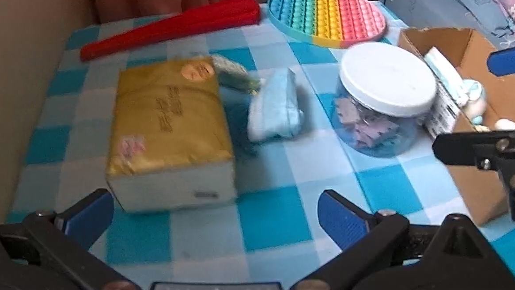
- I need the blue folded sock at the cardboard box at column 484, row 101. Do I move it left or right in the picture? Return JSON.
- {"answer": "right"}
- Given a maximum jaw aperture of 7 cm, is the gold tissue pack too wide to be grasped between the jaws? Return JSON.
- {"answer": true}
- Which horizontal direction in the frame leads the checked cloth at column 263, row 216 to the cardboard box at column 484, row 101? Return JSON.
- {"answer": "right"}
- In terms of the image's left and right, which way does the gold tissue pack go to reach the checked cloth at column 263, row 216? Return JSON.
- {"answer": "right"}
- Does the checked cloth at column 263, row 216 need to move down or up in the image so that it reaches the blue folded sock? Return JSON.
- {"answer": "up"}
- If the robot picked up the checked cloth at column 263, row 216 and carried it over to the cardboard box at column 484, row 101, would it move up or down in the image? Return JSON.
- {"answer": "up"}
